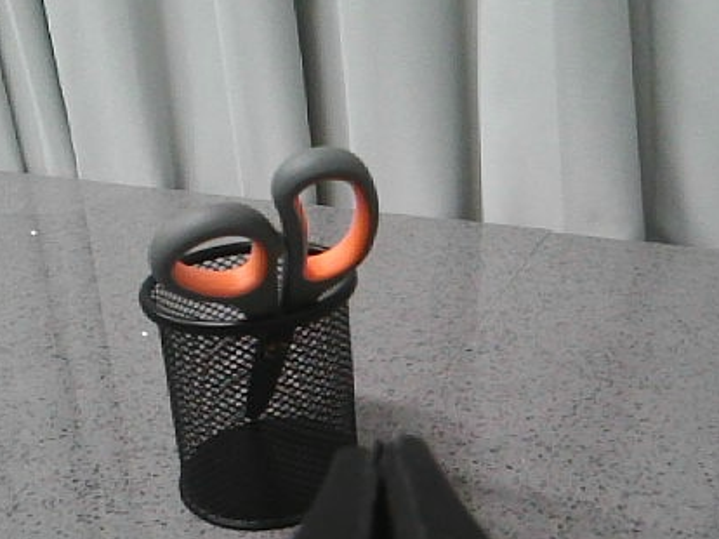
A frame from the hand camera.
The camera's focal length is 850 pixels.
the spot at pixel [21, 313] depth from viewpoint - 564 mm
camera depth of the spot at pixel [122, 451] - 411 mm
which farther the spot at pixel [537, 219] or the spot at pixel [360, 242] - The spot at pixel [537, 219]
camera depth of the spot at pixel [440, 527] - 87 mm
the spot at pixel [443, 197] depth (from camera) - 726 mm
